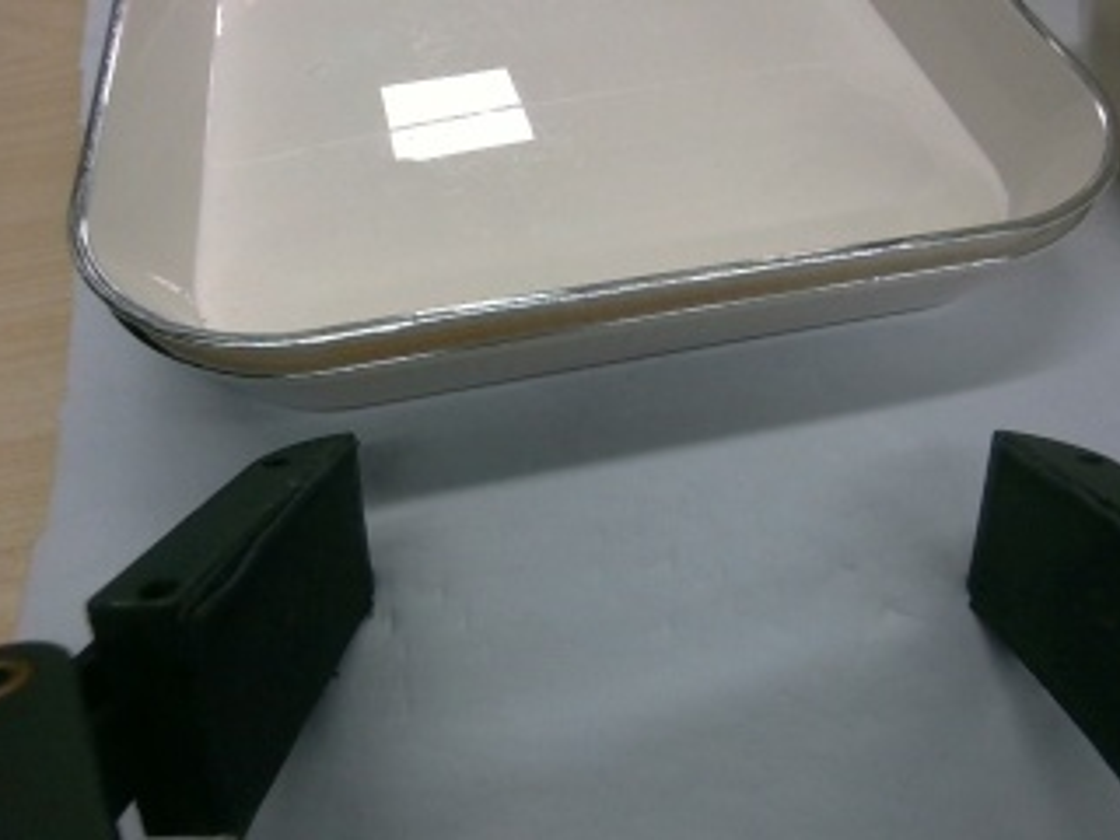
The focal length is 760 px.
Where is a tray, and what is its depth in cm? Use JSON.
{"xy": [425, 197], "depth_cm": 13.5}
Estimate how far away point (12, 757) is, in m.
0.047
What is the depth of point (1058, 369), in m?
0.124
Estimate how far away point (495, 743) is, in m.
0.091
